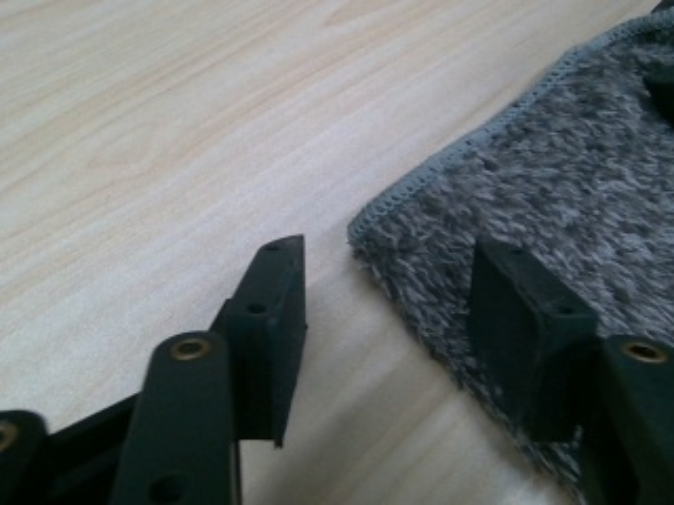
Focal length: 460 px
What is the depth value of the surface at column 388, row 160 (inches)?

5 in

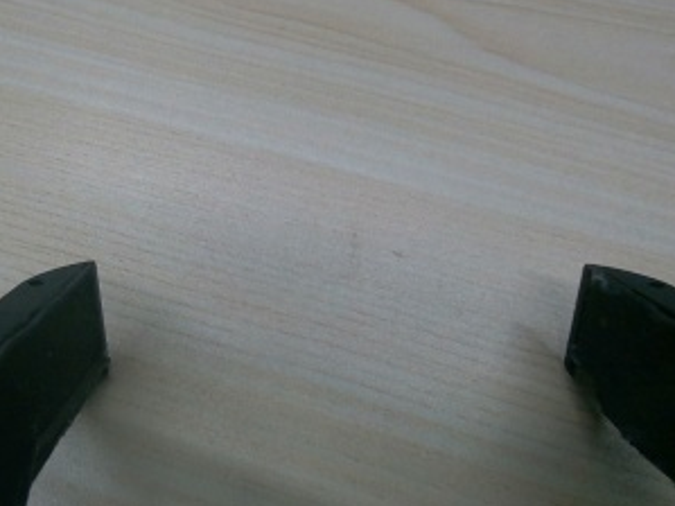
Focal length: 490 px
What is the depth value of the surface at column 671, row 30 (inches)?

6 in

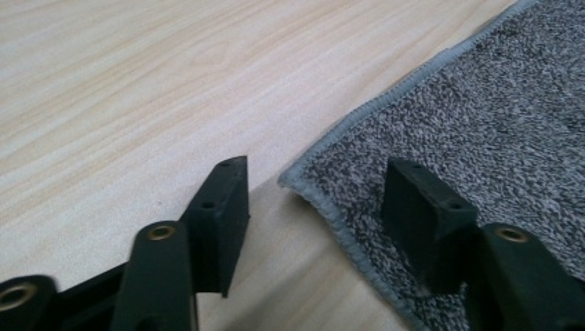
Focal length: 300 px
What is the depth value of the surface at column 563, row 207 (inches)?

4 in

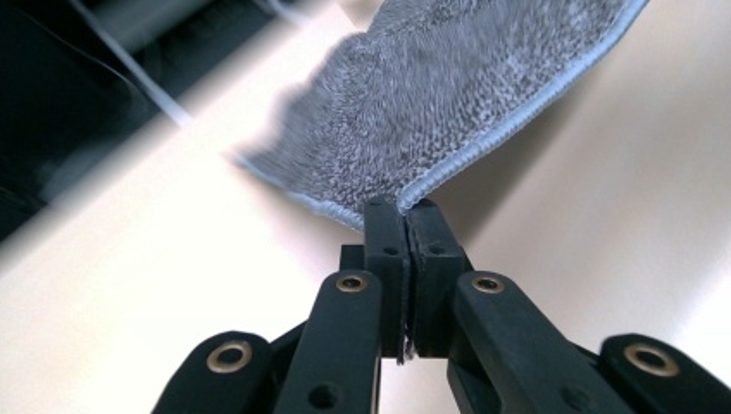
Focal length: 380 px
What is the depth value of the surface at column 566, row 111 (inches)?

10 in

